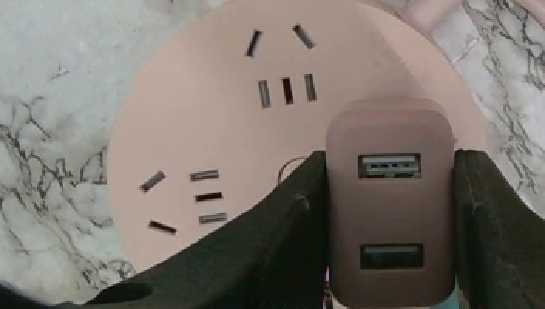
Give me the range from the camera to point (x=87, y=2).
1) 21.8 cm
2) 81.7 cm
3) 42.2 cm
1)

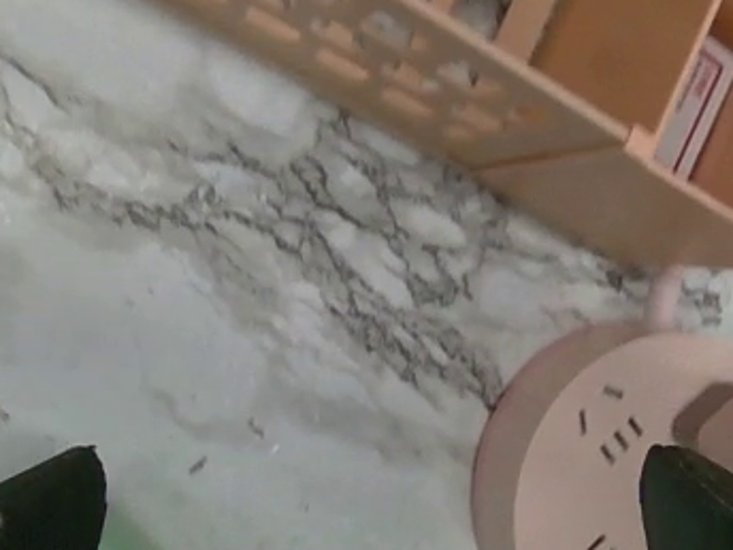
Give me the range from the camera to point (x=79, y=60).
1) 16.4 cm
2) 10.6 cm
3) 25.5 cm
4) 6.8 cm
3)

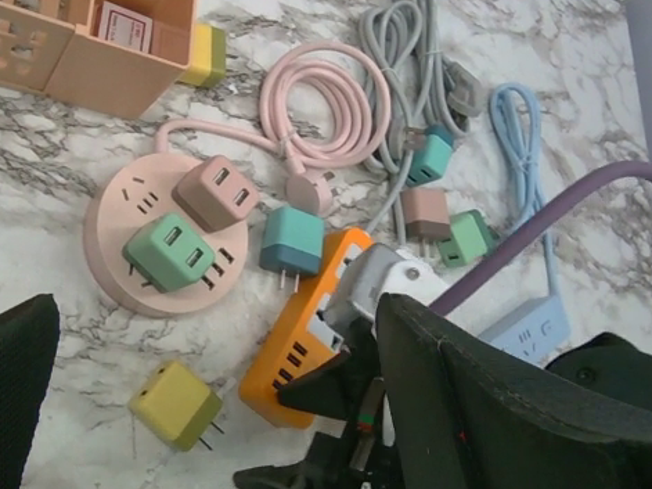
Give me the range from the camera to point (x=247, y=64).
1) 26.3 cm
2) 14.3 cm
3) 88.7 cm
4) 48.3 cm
4)

